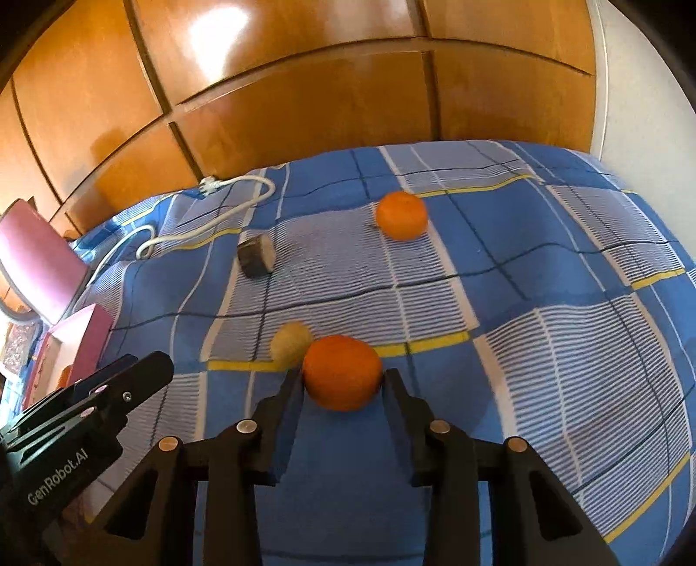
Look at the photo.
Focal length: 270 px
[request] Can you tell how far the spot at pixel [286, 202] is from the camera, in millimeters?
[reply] I'd say 275 mm.
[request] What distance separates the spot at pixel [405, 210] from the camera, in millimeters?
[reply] The depth is 184 mm.
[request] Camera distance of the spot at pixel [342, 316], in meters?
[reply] Around 0.171 m.
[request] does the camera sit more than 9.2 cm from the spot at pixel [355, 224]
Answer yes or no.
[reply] yes
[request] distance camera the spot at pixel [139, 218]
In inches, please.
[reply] Maybe 14.7 in.
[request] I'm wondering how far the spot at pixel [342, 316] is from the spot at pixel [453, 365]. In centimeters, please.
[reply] Estimated: 7.5 cm.
